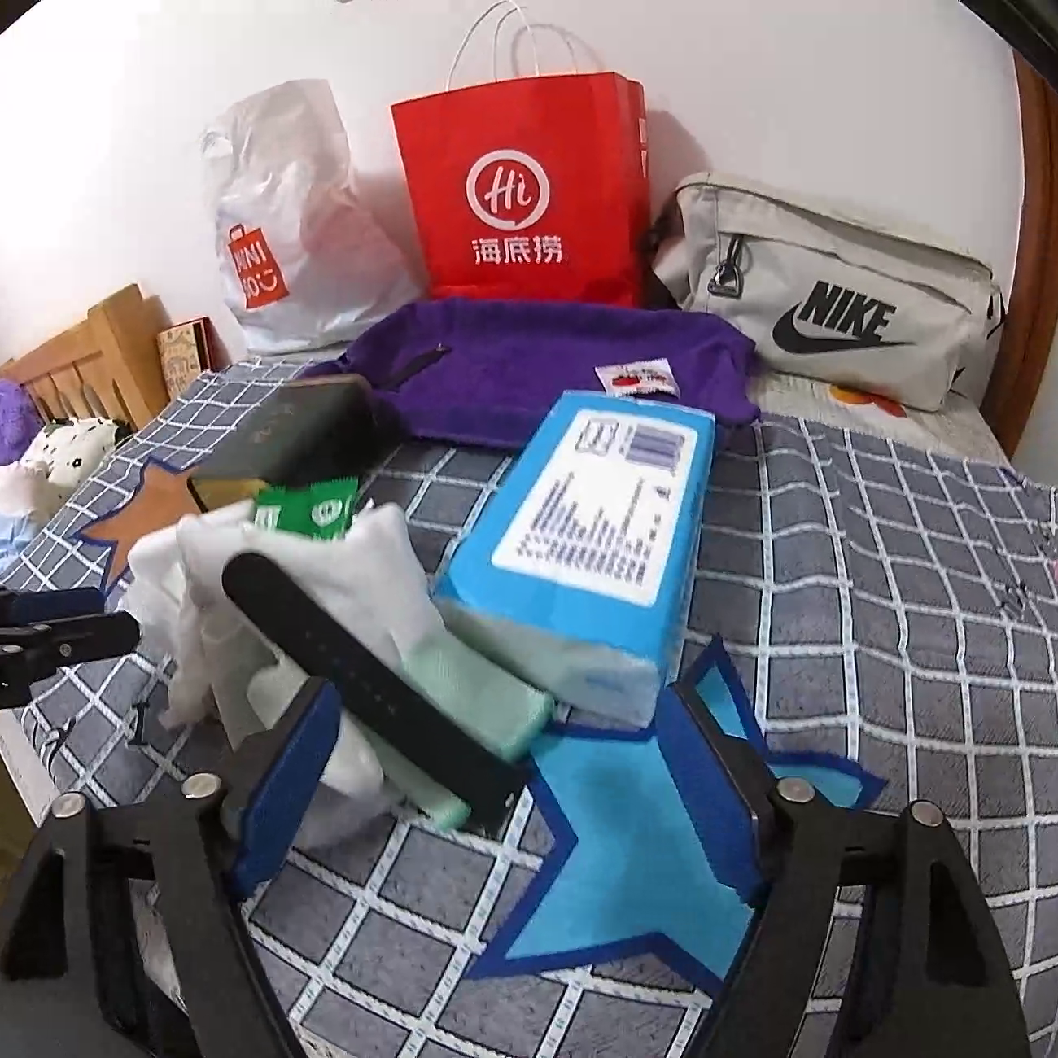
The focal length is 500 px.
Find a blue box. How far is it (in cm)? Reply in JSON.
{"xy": [571, 574], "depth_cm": 18.2}
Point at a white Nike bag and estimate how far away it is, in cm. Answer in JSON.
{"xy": [875, 306], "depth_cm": 30.5}
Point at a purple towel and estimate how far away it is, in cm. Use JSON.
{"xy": [513, 358], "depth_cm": 43.8}
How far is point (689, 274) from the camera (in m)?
0.398
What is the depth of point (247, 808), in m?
0.064
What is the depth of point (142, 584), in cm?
21.7
